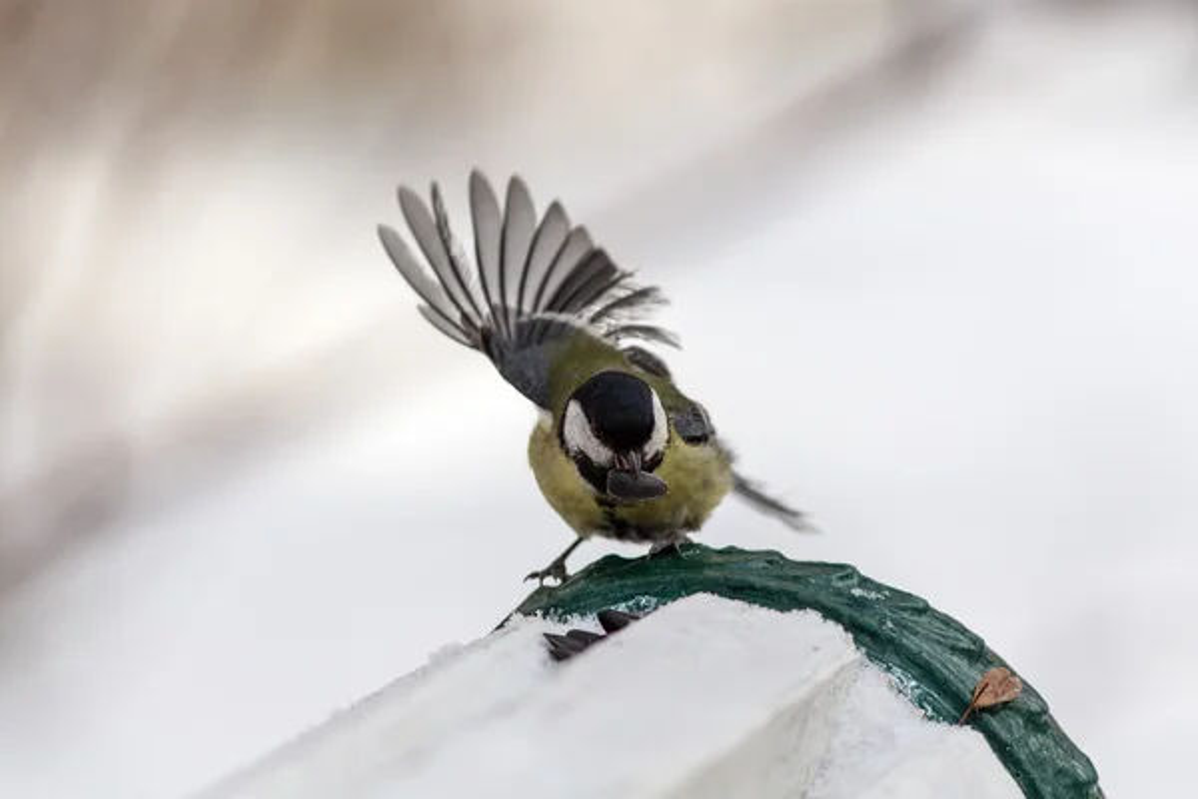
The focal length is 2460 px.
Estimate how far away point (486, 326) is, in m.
0.725
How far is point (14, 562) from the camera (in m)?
0.590
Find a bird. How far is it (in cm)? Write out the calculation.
Position in the image: (574, 368)
Edge pixels: (434, 184), (697, 528)
Apparent size = sqrt((697 - 434)^2 + (528 - 184)^2) = 433 px
Real size ≈ 12.3 cm
Distance from the camera = focal length * real size / apparent size = 2460 * 12.3 / 433 = 69.9 cm
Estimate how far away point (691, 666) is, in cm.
41.8
